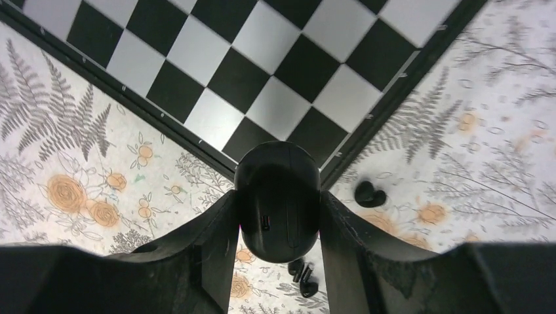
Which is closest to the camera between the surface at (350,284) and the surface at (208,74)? The surface at (350,284).
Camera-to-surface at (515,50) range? 20.3 cm.
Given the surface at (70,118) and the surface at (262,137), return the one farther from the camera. The surface at (70,118).
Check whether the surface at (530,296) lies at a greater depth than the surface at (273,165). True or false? False.
